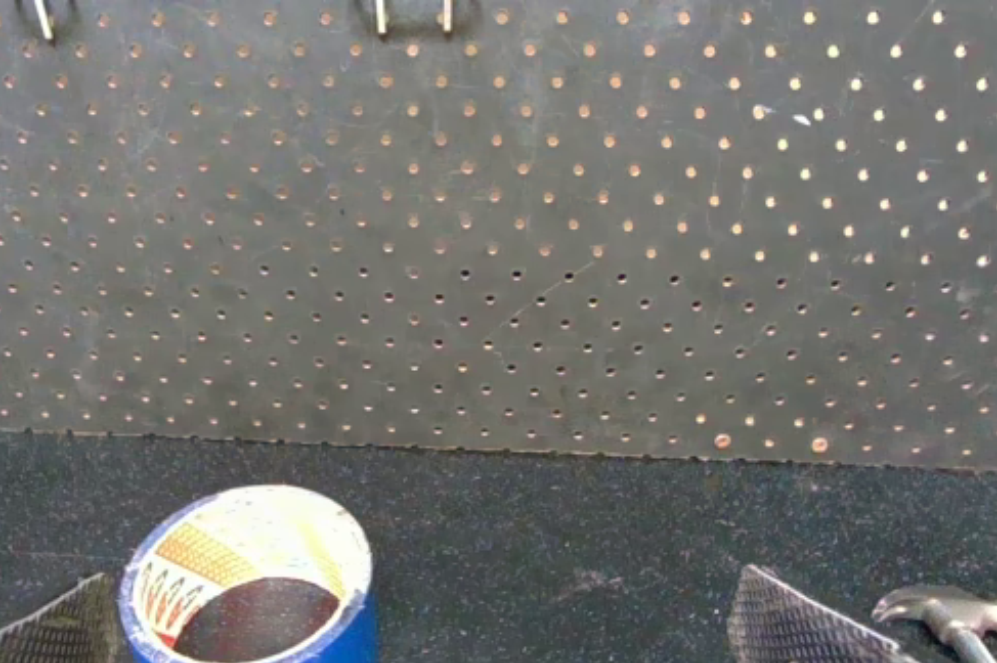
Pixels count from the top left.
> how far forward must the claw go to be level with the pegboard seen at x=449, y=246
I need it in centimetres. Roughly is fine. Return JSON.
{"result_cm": 24}
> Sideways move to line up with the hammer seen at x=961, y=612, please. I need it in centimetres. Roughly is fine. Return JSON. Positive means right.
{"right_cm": 21}
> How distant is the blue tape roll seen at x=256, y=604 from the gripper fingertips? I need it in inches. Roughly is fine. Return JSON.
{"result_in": 8}
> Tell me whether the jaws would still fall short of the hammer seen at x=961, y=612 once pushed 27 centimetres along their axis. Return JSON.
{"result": false}
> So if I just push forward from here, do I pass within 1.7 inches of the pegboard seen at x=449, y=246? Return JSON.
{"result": true}
